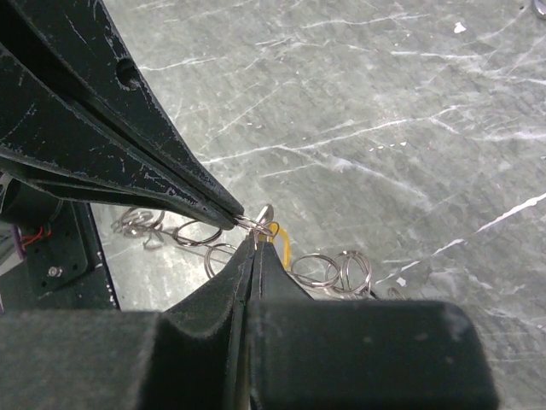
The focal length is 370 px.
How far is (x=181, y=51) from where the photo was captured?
44.4cm

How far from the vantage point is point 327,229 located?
0.344 meters

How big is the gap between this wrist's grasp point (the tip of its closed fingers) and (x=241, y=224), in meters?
0.021

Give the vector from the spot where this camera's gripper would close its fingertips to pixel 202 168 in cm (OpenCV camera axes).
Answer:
(-2.1, -3.2, -1.0)

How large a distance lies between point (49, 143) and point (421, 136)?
32.4 centimetres

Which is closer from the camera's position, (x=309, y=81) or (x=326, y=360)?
(x=326, y=360)

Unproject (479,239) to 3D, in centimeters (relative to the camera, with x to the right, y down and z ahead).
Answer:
(17.4, 2.9, 31.1)

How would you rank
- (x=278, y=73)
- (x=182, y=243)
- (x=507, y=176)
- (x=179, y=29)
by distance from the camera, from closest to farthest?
1. (x=507, y=176)
2. (x=182, y=243)
3. (x=278, y=73)
4. (x=179, y=29)

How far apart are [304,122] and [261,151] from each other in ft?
0.173

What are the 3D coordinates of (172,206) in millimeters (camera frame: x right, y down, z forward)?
(-41, 1, 152)

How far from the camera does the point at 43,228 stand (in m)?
0.402

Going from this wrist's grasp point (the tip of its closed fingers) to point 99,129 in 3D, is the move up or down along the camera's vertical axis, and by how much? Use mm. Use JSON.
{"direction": "up", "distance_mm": 40}

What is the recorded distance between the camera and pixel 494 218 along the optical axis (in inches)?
12.29

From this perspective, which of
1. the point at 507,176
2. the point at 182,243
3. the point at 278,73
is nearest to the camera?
the point at 507,176

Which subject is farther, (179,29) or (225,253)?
(179,29)

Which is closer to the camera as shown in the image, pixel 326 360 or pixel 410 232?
pixel 326 360

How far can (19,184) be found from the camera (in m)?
0.359

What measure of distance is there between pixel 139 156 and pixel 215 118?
298 millimetres

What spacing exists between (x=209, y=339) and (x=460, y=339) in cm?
2.7

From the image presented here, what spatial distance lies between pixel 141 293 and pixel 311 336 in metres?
0.372

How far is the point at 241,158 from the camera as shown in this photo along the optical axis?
385 millimetres

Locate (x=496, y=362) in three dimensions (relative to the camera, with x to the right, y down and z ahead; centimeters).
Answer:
(17.3, 12.2, 28.4)

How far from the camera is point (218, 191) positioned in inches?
5.82

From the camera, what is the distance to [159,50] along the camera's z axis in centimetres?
45.2

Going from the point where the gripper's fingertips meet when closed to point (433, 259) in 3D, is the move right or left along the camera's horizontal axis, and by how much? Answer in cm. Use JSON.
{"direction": "right", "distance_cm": 14.3}

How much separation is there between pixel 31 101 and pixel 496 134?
35.8 centimetres

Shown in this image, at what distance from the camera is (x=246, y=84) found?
1.339ft
